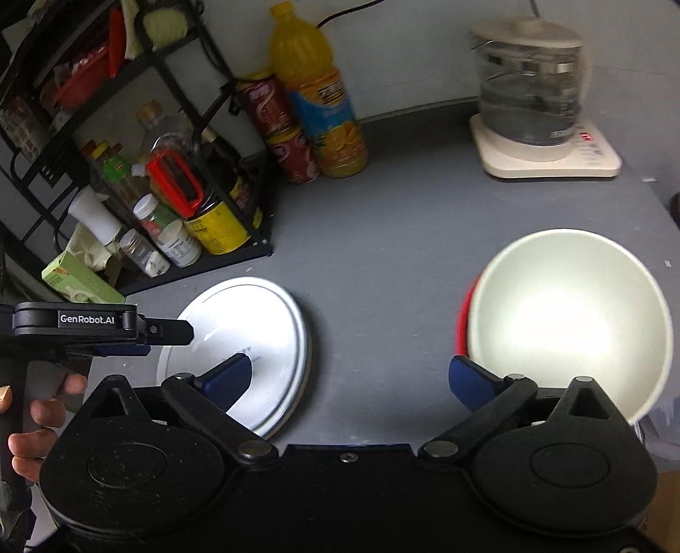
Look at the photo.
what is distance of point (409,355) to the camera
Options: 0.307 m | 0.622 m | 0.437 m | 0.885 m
0.307 m
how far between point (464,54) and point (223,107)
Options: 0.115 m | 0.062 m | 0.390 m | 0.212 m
0.390 m
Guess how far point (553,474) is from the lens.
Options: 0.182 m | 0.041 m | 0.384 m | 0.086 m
0.041 m
